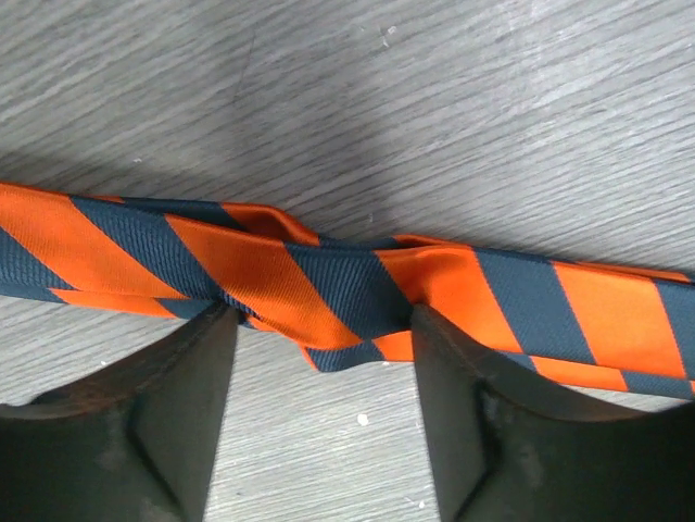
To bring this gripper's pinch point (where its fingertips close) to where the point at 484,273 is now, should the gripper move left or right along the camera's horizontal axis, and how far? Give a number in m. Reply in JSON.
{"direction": "right", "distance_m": 0.047}

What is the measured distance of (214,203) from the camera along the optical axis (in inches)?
4.84

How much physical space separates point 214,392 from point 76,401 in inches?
2.27

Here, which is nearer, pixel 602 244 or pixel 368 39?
pixel 368 39

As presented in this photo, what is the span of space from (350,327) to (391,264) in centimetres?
2.2

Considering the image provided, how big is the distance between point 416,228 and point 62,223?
93 mm

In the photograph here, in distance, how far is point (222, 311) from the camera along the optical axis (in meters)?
0.132

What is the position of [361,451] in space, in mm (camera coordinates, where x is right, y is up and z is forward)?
(5, -73, 179)

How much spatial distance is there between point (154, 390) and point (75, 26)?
0.265 feet

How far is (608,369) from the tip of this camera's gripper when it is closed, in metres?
0.094

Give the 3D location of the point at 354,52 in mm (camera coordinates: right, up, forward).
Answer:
(1, 47, 107)

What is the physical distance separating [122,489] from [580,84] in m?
0.127

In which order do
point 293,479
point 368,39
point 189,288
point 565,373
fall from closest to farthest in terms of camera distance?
point 368,39 → point 189,288 → point 565,373 → point 293,479

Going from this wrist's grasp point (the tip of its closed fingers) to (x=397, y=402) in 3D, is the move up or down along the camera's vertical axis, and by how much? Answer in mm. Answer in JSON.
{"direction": "down", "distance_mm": 33}

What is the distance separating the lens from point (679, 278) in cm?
14.3

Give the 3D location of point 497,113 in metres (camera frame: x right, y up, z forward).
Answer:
(0.037, 0.036, 0.116)

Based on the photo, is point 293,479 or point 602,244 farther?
point 293,479

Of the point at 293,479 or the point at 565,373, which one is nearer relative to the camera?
the point at 565,373

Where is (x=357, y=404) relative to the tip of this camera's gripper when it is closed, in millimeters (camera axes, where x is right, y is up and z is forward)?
(12, -33, 16)

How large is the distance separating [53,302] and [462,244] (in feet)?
0.398

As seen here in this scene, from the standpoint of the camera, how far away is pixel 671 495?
4.4cm

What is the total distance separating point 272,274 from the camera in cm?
12.6

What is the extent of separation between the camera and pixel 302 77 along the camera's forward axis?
10.9cm

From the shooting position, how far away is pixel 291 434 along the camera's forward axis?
6.77 inches

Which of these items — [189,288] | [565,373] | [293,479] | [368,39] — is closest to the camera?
[368,39]

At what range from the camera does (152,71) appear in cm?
10.6

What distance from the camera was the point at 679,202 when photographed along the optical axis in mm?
132
